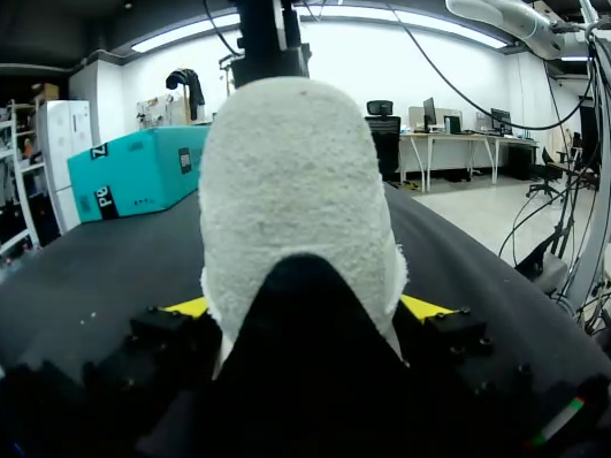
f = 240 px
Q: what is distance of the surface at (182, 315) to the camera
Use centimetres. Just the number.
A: 7
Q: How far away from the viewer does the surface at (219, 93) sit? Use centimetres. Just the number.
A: 266
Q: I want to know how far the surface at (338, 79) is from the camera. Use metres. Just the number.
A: 2.76
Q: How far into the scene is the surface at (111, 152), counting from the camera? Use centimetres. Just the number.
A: 34
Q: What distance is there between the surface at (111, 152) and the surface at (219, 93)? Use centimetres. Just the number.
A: 292
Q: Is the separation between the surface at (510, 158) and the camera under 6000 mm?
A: yep
